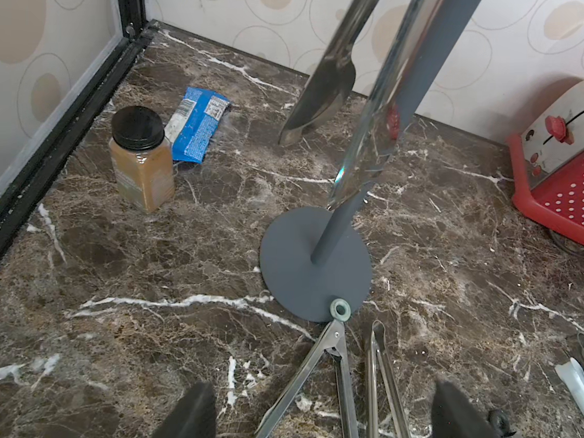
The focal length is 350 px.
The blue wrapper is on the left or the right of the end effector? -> I'd say left.
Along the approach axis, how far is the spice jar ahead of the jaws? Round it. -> 24 cm or so.
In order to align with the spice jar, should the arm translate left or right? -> From what I can see, left.
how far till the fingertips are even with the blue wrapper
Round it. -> Approx. 38 cm.
